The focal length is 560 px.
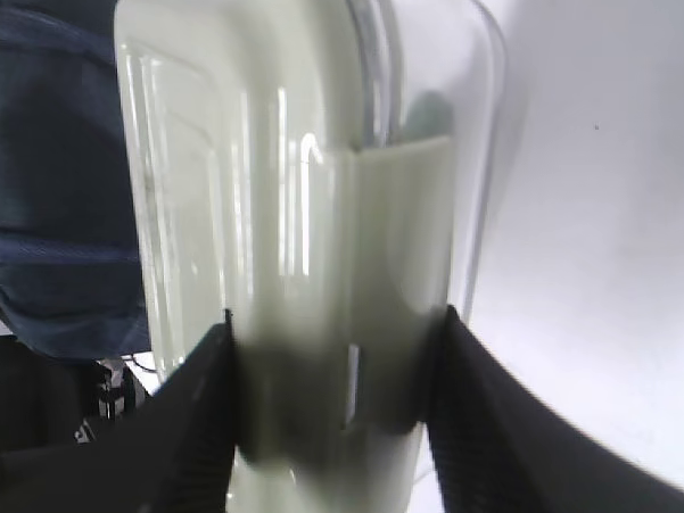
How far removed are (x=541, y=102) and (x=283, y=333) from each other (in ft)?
0.625

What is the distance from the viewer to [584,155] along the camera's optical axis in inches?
8.80

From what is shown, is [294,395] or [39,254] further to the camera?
[39,254]

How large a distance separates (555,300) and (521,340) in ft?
0.080

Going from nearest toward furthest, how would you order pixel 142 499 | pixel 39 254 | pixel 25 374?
pixel 142 499
pixel 39 254
pixel 25 374

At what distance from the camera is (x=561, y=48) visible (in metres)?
0.231

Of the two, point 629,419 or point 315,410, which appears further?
point 629,419

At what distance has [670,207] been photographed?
19.9 centimetres

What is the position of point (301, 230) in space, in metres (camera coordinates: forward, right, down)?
(0.084, -0.006, -0.004)

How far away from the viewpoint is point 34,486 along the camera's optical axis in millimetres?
66

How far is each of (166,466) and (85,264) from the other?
298mm

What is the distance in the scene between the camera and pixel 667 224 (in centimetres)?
20.0

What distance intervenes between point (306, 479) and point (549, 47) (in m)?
0.207

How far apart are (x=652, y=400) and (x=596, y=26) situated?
0.144 metres

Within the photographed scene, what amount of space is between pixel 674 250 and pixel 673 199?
1.8 centimetres

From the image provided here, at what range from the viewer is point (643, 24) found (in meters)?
0.205

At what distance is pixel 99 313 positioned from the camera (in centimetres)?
35.5

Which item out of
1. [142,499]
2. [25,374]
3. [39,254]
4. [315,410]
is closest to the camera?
[142,499]

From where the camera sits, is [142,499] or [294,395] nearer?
[142,499]

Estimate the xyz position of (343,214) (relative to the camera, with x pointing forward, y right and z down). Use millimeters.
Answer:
(80, 0, -6)

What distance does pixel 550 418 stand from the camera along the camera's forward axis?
0.082 m

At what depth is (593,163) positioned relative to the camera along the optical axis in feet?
0.724

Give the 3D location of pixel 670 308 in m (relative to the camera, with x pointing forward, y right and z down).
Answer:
(0.199, 0.116, 0.018)
